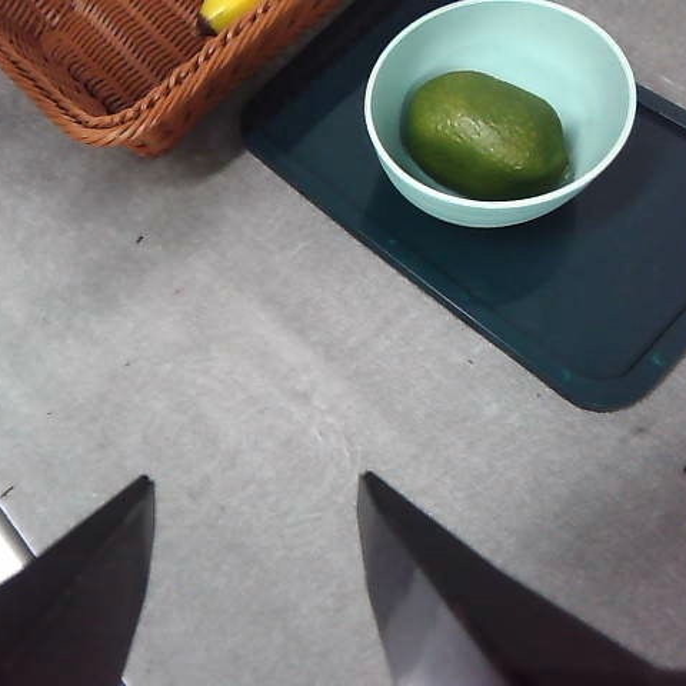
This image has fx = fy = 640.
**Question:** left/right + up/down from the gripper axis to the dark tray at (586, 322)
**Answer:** right 16.1 cm, down 3.3 cm

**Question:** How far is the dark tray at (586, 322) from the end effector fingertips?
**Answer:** 25.3 cm

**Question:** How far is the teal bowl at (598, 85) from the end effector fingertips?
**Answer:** 29.2 cm

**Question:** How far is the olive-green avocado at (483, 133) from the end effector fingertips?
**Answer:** 24.7 cm

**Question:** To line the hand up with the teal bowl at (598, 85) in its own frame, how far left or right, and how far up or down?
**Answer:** right 16.5 cm, up 7.4 cm

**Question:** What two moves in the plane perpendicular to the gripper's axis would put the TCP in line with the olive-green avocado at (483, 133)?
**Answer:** right 10.8 cm, up 5.3 cm

